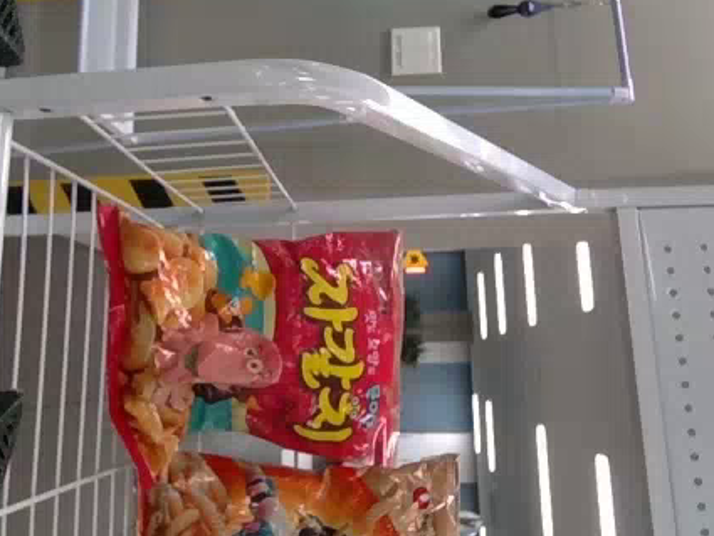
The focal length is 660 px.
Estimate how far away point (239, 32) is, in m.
1.711
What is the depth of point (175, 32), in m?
1.747
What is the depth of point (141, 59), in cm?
174.1
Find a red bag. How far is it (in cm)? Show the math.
Pixel: (269, 338)
Edge pixels: (109, 346), (400, 334)
Apparent size = sqrt((400 - 109)^2 + (346 - 334)^2) = 291 px
Actual size: about 20.1 cm
Depth = focal length * actual size / apparent size = 660 * 20.1 / 291 = 45.6 cm
